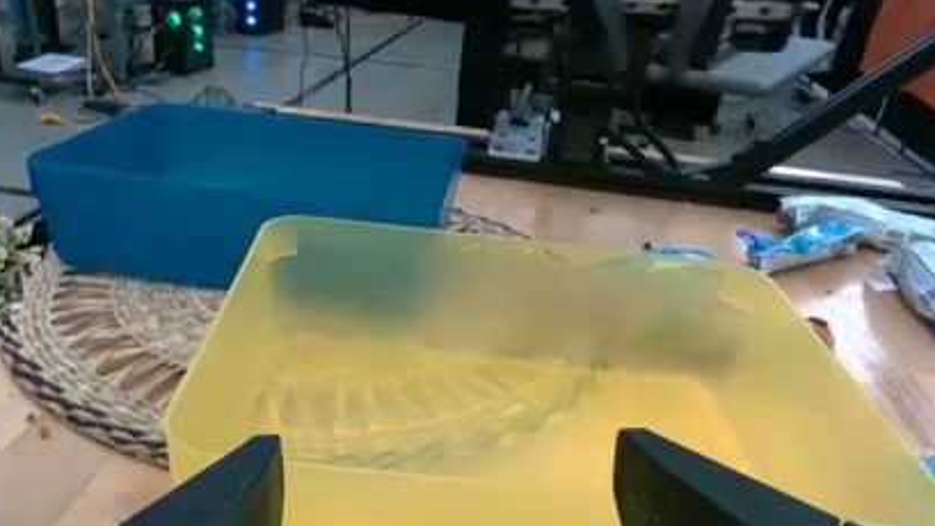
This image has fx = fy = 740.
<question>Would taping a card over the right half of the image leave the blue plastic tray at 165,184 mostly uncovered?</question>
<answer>yes</answer>
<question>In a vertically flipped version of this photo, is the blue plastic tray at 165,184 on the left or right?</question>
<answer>left</answer>
